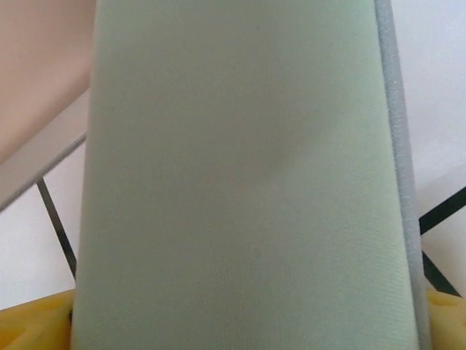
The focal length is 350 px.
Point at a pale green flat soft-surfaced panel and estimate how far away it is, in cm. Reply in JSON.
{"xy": [244, 182], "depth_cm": 6.8}
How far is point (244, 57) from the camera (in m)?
0.073
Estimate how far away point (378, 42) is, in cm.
7.1
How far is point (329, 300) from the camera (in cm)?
6.1
